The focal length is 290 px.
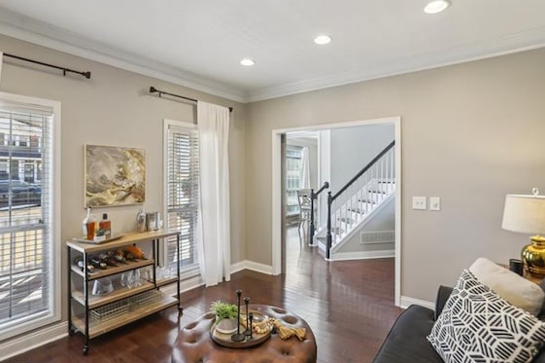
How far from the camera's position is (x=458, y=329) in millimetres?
1410

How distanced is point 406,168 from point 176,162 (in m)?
2.86

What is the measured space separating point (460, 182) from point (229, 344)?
107 inches

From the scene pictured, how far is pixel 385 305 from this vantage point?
338cm

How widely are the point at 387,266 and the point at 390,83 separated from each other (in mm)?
3040

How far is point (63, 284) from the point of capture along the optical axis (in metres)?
2.79

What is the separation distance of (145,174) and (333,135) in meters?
4.70

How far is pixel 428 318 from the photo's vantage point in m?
1.92

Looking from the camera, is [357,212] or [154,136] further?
[357,212]

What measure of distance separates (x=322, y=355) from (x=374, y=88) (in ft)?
9.62

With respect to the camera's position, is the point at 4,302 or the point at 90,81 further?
the point at 90,81

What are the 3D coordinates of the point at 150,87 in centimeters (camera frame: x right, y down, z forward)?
(-145, -113, 347)

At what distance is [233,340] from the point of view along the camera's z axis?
5.96ft

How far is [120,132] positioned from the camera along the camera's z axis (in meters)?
3.20

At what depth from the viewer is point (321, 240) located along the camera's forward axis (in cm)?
633

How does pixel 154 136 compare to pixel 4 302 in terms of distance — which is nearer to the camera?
pixel 4 302

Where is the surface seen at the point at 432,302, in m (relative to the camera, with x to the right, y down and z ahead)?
(1.78, 1.33, 3.16)

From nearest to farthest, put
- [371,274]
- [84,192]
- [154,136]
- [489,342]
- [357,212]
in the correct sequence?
[489,342] → [84,192] → [154,136] → [371,274] → [357,212]

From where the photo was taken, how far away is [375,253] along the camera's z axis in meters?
5.43

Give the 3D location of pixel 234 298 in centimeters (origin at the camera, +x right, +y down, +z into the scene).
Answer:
(-47, 146, 365)

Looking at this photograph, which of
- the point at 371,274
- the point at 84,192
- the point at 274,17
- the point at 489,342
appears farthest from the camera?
the point at 371,274

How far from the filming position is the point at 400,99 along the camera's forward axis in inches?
131

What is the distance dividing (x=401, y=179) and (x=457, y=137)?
0.71m
